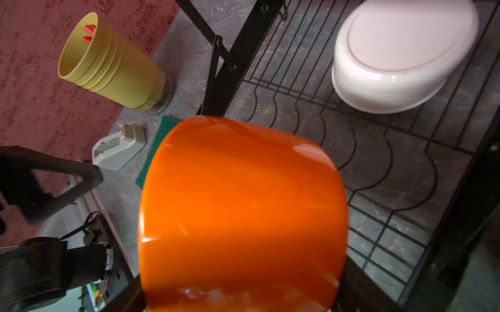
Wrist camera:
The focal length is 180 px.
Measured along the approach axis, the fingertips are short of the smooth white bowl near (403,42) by 11.2cm.
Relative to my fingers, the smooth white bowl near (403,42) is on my right.
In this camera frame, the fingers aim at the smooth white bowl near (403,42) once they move up.
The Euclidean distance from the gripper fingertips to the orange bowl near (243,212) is 4.5cm.
